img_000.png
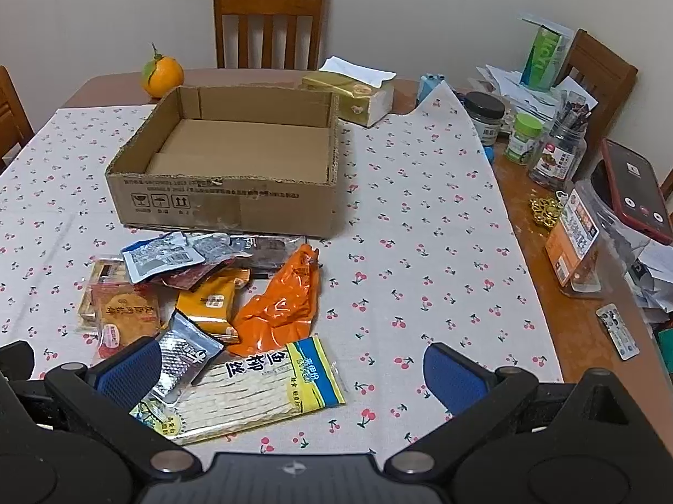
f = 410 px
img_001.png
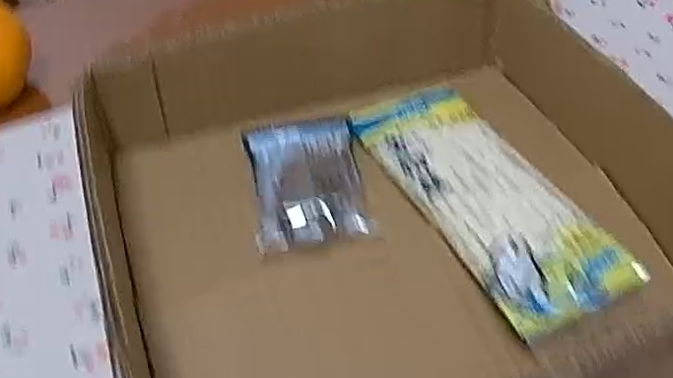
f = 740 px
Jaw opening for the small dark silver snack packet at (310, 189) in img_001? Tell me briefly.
Approximately 0.050 m.
